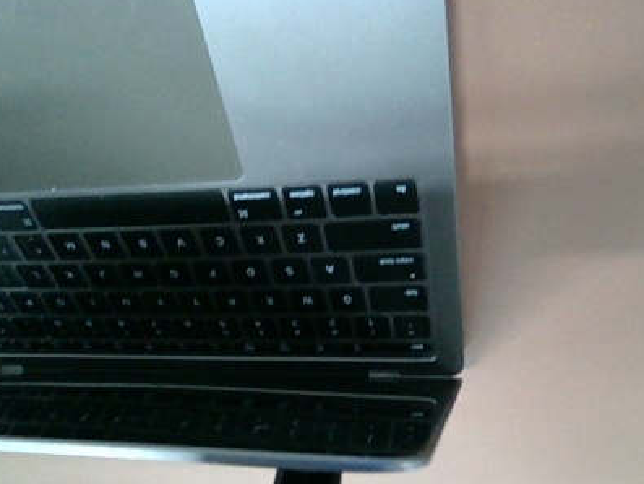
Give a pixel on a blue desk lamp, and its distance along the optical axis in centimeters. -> I'd need a view that shows the blue desk lamp, and this one doesn't.
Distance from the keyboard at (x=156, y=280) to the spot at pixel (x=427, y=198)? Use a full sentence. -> A straight line from the spot at pixel (x=427, y=198) to the keyboard at (x=156, y=280) would be 13.7 cm long.
